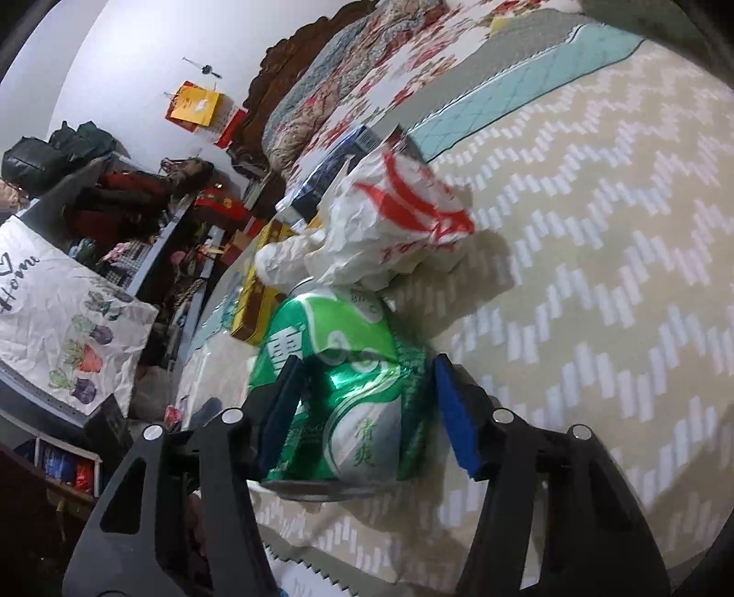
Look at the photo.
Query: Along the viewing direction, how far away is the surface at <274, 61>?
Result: 150.7 cm
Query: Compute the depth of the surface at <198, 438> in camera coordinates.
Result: 6.5 cm
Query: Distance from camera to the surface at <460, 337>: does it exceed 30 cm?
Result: no
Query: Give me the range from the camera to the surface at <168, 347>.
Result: 109.6 cm
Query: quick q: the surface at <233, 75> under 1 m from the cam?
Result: no
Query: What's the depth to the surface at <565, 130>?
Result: 11.7 cm
